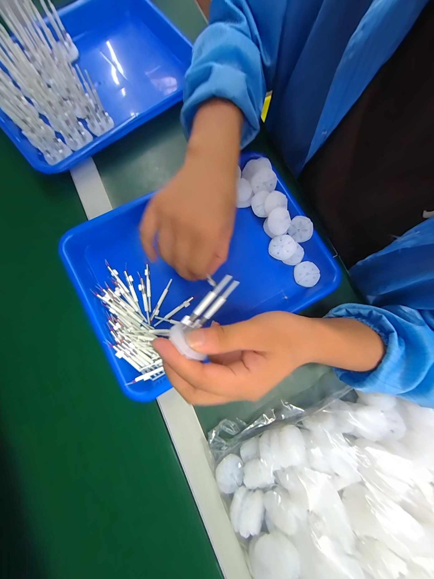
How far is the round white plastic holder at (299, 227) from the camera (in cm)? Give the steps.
Opposite edges: (300, 215), (300, 243)
True span ~ 4.1 cm
Span in the image = 243 - 215 = 28 px
Focal length ~ 200 px
Distance = focal length * true span / span in the image = 200 * 4.1 / 28 = 29.3 cm
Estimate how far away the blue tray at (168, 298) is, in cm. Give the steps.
Opposite edges: (106, 357), (316, 231)
True span ~ 35.7 cm
Span in the image = sqrt((316 - 106)**2 + (357 - 231)**2) = 245 px
Distance = focal length * true span / span in the image = 200 * 35.7 / 245 = 29.1 cm
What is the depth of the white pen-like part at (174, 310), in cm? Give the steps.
Opposite edges: (155, 326), (193, 297)
True span ~ 6.8 cm
Span in the image = sqrt((193 - 155)**2 + (326 - 297)**2) = 48 px
Distance = focal length * true span / span in the image = 200 * 6.8 / 48 = 28.3 cm
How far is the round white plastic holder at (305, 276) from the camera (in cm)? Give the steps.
Opposite edges: (293, 274), (320, 274)
True span ~ 4.1 cm
Span in the image = 320 - 293 = 27 px
Distance = focal length * true span / span in the image = 200 * 4.1 / 27 = 30.4 cm
